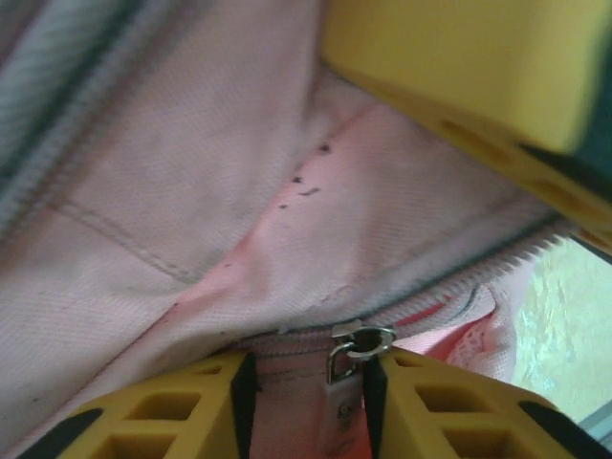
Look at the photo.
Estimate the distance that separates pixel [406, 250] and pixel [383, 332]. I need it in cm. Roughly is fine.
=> approximately 2 cm
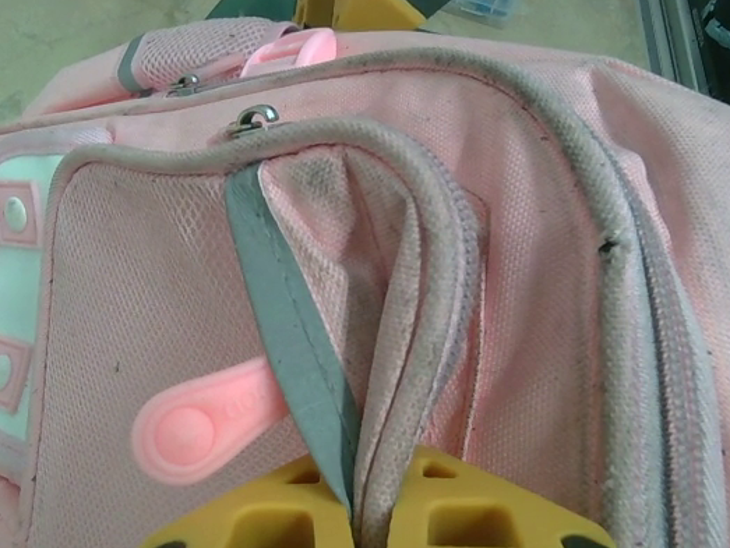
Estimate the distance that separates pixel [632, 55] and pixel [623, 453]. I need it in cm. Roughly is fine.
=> approximately 45 cm
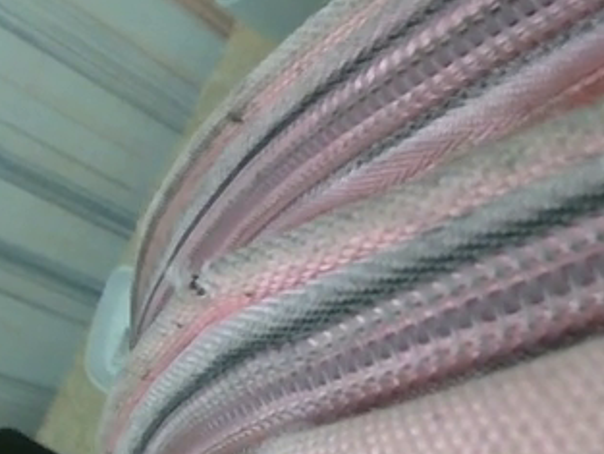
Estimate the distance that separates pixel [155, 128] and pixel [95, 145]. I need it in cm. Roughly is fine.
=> approximately 6 cm
